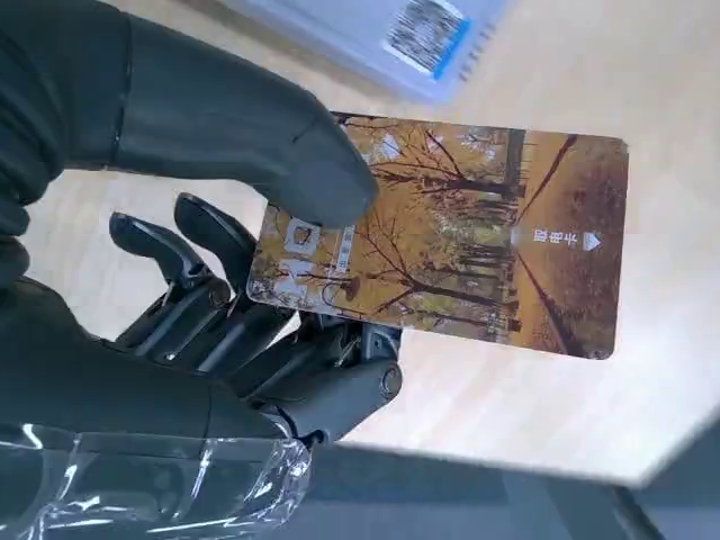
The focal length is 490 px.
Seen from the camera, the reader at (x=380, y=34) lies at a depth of 16.0 cm.
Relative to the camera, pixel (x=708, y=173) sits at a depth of 27.1 cm.
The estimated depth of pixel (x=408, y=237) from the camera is 12.0 cm.
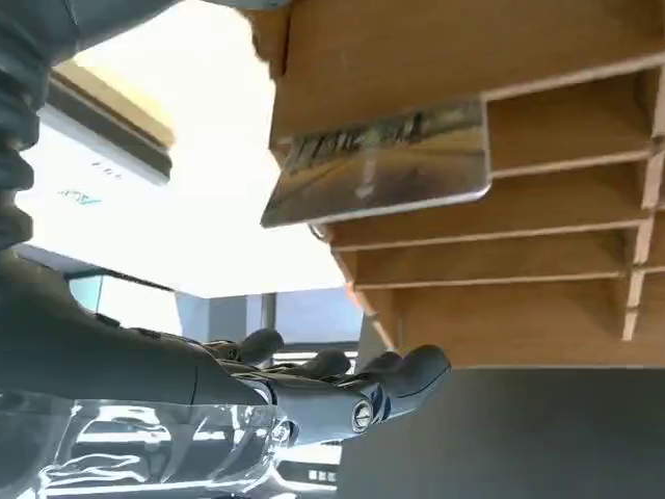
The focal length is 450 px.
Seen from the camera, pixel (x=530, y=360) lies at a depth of 20.4 cm.
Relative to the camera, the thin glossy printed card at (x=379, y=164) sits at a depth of 11.1 cm.
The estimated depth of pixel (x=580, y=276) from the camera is 16.4 cm.
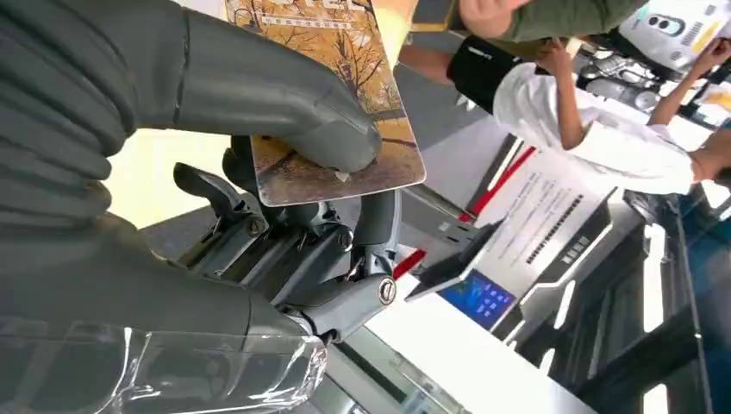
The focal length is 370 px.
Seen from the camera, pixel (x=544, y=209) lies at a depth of 504.9 cm.
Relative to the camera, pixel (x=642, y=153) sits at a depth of 140.2 cm.
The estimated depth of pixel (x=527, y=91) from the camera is 160.0 cm.
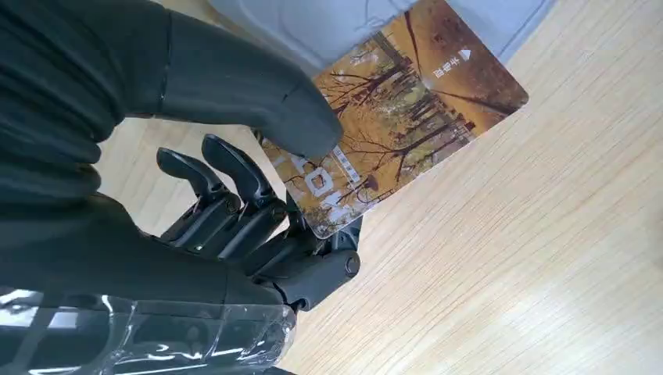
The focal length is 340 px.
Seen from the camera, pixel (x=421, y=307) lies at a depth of 24.5 cm.
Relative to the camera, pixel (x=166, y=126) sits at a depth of 17.8 cm.
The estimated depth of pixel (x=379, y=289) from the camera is 23.4 cm.
